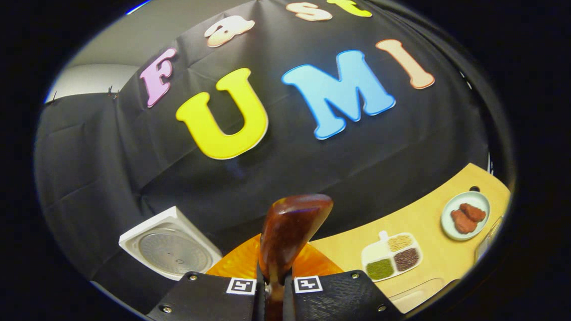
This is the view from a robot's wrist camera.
How far does the point at (164, 228) lie from the point of view of this shot?
a. 82.6 cm
b. 23.4 cm
c. 155.0 cm
d. 44.0 cm

b.

Distance of the point at (225, 118) from the lens?
a. 53.1 cm
b. 33.2 cm

a.

Depth of the point at (380, 83) from the viewer?
a. 46.0 cm
b. 21.8 cm
c. 15.0 cm
d. 31.7 cm

a.

Please tell me the depth of the point at (369, 185) as seen from the camera.
a. 53.0 cm
b. 102.9 cm

a.

Which is further into the scene, the point at (352, 204) or the point at (241, 233)?
a. the point at (352, 204)
b. the point at (241, 233)

b.

From where this photo was taken, how far away is the point at (179, 79)?
a. 163.7 cm
b. 92.1 cm
c. 51.9 cm
d. 290.7 cm

c.

What distance separates the point at (164, 228) from the point at (369, 185)?
a. 9.3 cm
b. 17.6 cm
c. 33.4 cm
d. 63.4 cm

d.

Measure the straight-line distance from the point at (380, 83) to the point at (241, 233).
a. 187.4 cm
b. 43.8 cm
c. 90.6 cm
d. 387.6 cm

c.

